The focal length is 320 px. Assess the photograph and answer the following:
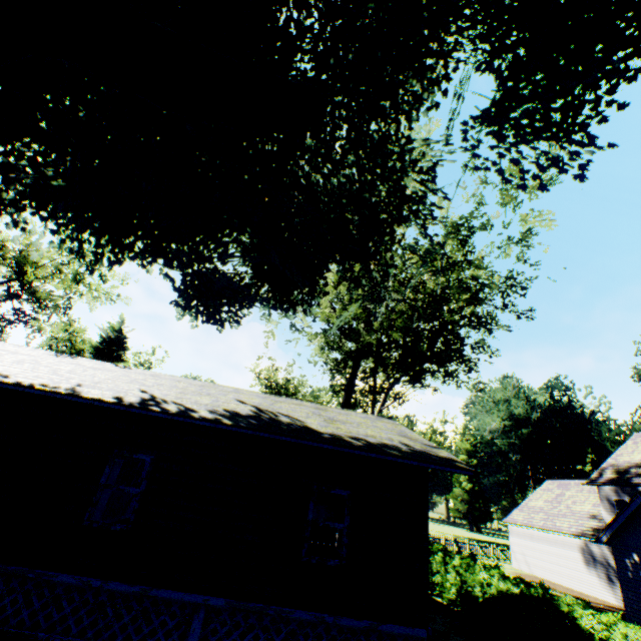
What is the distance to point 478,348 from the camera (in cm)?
2683

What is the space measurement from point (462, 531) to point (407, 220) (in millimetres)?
82023

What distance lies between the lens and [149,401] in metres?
7.94

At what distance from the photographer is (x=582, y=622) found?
819cm

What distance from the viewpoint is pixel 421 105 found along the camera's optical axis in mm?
11344

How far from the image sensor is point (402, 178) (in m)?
11.1

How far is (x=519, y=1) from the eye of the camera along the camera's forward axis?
797cm

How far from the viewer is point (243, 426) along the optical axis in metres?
7.34

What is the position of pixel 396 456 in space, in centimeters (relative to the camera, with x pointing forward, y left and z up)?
(758, -179, -321)

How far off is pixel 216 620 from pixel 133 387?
606cm

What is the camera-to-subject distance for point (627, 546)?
15.9 metres

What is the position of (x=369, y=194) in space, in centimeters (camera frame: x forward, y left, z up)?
(1066, -162, 418)

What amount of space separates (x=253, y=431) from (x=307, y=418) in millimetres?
2996

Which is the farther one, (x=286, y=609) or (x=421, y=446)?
(x=421, y=446)

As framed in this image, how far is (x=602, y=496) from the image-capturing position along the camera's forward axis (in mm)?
22391

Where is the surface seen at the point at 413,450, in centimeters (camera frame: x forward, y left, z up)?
(850, -246, -344)

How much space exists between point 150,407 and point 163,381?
4779mm

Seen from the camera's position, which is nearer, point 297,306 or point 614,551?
point 297,306

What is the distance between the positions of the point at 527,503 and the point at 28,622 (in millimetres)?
37611

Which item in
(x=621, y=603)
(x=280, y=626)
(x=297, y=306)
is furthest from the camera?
(x=621, y=603)

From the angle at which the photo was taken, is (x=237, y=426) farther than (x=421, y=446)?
No

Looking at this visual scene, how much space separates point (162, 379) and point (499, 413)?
79848mm

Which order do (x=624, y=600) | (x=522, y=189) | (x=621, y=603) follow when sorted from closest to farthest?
(x=522, y=189), (x=624, y=600), (x=621, y=603)
